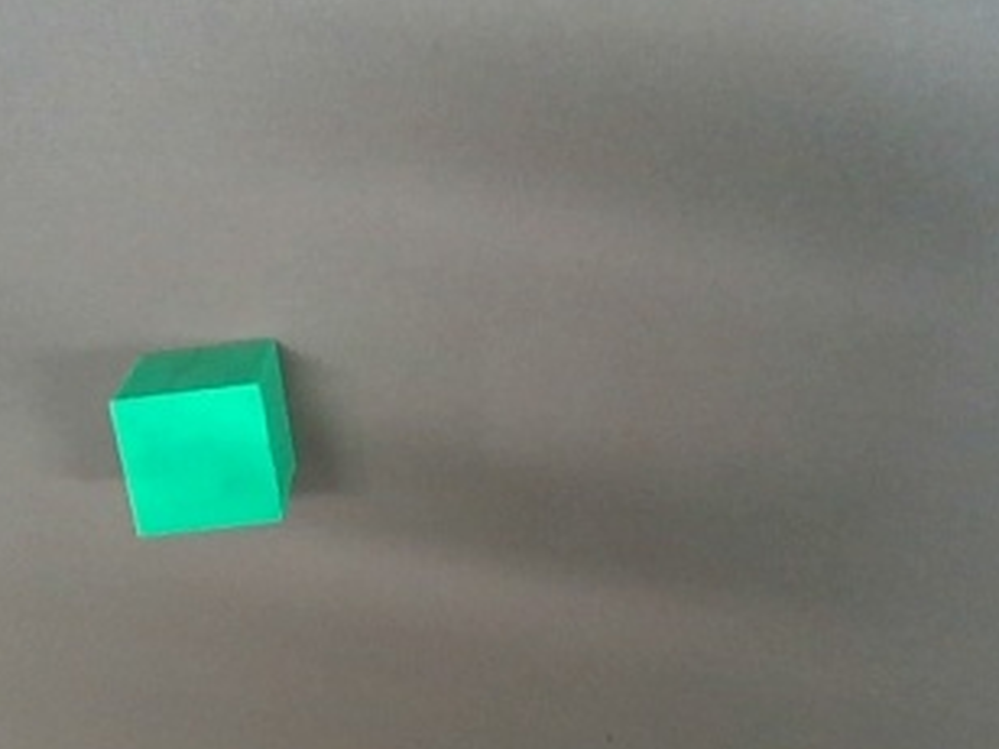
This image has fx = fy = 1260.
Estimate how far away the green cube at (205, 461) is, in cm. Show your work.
True span: about 4.3 cm
Edge pixels: (191, 348), (214, 525)
Span in the image = sqrt((214 - 191)^2 + (525 - 348)^2) = 178 px
Depth = focal length * true span / span in the image = 1260 * 4.3 / 178 = 30.4 cm
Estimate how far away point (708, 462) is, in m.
0.32
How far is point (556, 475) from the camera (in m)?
0.32
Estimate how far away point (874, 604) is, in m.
0.33
